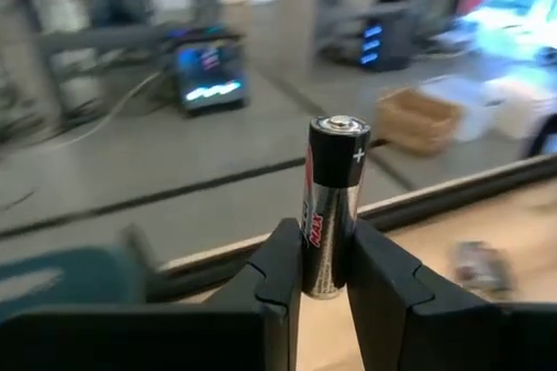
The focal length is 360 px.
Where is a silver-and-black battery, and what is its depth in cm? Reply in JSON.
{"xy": [338, 133], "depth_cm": 7.8}
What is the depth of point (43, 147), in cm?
213.2
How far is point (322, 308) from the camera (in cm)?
28.8
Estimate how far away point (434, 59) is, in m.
3.737
